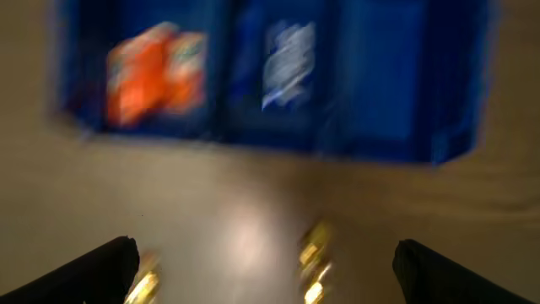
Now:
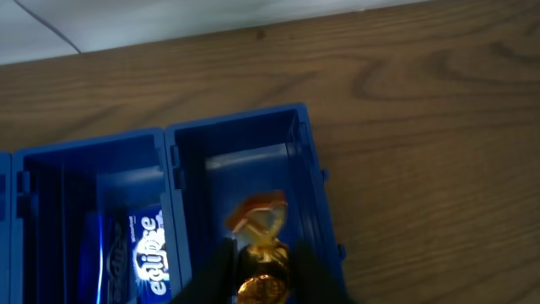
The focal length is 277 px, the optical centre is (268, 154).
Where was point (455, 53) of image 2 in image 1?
out of view
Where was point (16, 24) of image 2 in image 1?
out of view
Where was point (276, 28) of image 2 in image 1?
out of view
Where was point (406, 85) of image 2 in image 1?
out of view
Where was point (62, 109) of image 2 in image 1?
out of view
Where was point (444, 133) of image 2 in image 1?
out of view
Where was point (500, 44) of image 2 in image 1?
out of view
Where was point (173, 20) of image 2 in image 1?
out of view
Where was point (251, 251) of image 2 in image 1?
on the gripper
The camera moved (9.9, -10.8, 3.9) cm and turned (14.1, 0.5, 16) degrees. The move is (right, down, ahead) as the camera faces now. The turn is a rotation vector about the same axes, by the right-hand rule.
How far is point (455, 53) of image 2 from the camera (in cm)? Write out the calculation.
Same point in image 1: out of view, so can't triangulate
Estimated depth ≈ 30.0 cm
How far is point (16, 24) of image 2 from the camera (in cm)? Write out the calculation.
Same point in image 1: out of view, so can't triangulate
Estimated depth ≈ 22.9 cm
